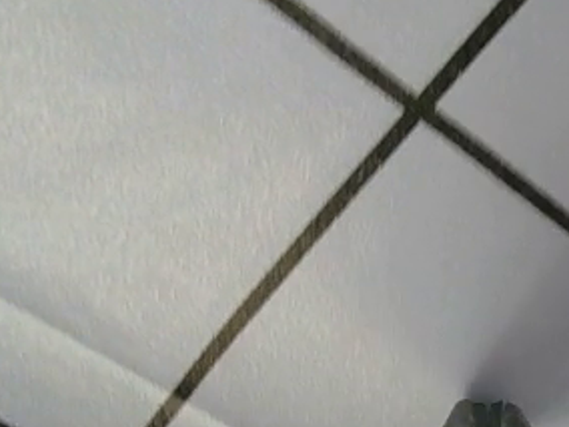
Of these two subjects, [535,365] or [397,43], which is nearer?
[397,43]

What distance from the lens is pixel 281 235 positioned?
0.444ft

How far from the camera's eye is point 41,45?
0.128 meters

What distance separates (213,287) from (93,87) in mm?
34

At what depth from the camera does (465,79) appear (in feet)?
0.400

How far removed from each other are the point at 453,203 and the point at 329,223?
0.75 inches

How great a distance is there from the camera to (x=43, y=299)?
0.145 metres

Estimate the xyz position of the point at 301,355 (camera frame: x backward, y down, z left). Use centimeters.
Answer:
(-14.4, 2.3, -0.3)

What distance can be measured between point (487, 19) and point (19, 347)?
90 mm

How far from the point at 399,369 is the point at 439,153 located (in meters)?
0.039

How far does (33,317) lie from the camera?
14.7 centimetres

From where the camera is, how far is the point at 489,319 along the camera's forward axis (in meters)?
0.138

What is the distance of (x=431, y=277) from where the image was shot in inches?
5.33

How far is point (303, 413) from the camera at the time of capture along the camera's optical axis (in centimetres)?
15.0

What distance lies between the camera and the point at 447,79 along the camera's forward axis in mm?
122

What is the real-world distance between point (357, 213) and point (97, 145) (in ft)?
0.123

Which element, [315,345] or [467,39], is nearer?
[467,39]

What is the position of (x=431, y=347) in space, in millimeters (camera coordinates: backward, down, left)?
(-142, 22, -24)

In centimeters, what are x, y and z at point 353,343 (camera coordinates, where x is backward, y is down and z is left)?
(-14.2, 2.1, -1.1)
